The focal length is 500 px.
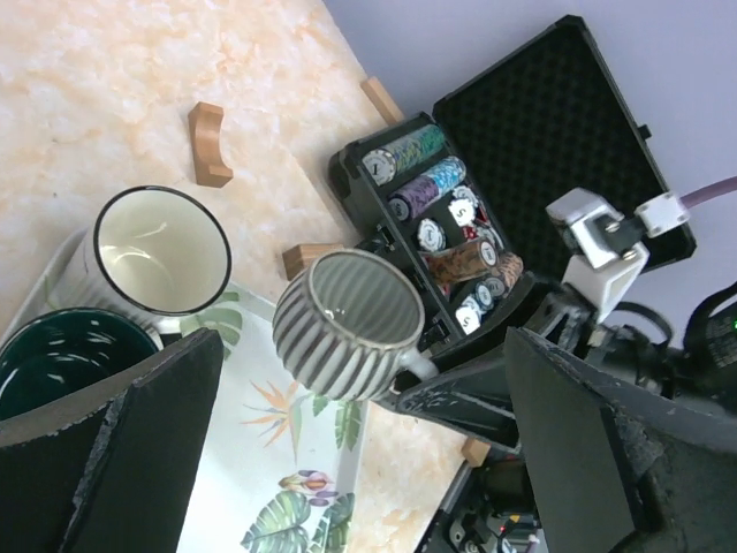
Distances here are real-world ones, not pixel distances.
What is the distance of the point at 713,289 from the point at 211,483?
26.30 inches

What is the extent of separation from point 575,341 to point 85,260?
292 mm

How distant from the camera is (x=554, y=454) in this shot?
111mm

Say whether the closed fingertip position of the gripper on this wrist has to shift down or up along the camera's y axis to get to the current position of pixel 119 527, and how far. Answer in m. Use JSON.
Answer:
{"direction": "down", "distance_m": 0.025}

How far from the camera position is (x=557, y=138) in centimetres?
63.6

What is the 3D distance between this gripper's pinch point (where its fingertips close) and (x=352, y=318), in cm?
19.2

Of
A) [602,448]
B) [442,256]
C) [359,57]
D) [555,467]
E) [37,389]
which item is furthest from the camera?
[359,57]

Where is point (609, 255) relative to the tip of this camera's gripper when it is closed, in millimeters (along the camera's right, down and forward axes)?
(141, -32, 138)

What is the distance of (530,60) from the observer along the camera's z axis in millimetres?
614

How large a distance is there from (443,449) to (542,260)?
303 mm

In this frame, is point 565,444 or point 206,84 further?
point 206,84

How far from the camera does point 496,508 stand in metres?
0.575

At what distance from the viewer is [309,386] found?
0.304 m

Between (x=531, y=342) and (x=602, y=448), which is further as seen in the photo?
(x=531, y=342)

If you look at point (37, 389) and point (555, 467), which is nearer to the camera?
point (555, 467)

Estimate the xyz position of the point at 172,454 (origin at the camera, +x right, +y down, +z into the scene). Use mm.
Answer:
(-44, 40, 110)

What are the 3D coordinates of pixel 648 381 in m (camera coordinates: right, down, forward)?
(0.160, 0.060, 0.285)

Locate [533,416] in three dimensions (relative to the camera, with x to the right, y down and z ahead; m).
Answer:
(0.041, 0.035, 0.125)

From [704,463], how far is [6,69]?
1.600 feet

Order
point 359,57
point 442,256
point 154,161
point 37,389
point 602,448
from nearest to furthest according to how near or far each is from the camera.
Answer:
point 602,448 → point 37,389 → point 154,161 → point 442,256 → point 359,57

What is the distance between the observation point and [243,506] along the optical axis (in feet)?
1.288

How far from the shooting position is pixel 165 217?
347mm

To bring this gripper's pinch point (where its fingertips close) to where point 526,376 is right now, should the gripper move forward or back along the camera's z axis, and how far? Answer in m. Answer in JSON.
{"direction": "back", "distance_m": 0.019}

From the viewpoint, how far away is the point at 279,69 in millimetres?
588

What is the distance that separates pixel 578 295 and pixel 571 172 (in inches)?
15.56

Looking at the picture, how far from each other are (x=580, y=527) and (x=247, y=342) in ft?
1.230

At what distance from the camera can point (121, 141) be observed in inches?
16.75
